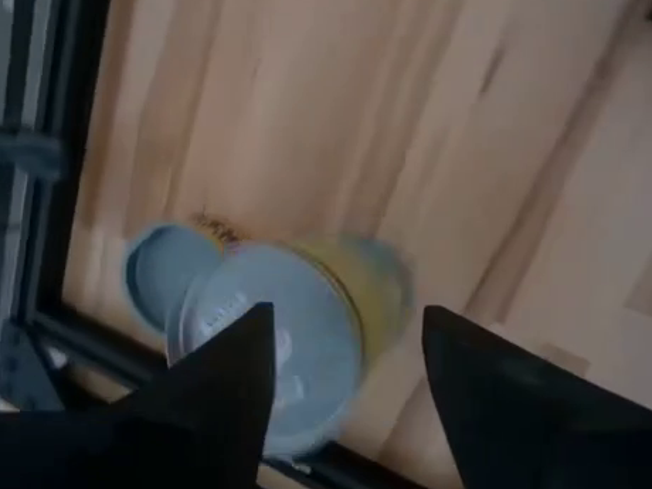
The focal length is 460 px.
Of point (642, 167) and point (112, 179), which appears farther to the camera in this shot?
point (112, 179)

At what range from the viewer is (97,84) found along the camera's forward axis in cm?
24.6

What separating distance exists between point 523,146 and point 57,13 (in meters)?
0.234

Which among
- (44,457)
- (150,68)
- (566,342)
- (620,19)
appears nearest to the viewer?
(44,457)

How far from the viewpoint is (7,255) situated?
0.264 meters

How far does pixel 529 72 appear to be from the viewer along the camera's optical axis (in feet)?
0.616

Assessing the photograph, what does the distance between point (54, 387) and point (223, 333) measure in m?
0.242

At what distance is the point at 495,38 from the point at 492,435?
16.7 cm

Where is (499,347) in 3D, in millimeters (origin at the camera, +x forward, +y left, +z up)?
(82, -31, -18)

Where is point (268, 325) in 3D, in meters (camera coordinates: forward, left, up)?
(0.092, 0.012, -0.016)

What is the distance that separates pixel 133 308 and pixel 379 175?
135 mm

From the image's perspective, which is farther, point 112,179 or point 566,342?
point 112,179

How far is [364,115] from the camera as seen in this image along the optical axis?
0.209 meters

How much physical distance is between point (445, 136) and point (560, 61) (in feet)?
0.170

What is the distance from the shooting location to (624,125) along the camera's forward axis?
18.2 centimetres

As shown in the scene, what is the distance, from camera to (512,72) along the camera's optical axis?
0.189 meters

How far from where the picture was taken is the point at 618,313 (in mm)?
195

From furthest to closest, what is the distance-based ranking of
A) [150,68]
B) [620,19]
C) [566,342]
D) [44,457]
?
1. [150,68]
2. [566,342]
3. [620,19]
4. [44,457]

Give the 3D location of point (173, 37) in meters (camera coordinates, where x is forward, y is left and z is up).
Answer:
(0.229, 0.076, 0.104)

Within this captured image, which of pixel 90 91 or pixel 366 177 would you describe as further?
pixel 90 91

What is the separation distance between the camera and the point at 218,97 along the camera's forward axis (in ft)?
0.747

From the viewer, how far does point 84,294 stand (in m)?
0.275

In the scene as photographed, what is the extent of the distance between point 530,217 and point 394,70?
0.087 metres
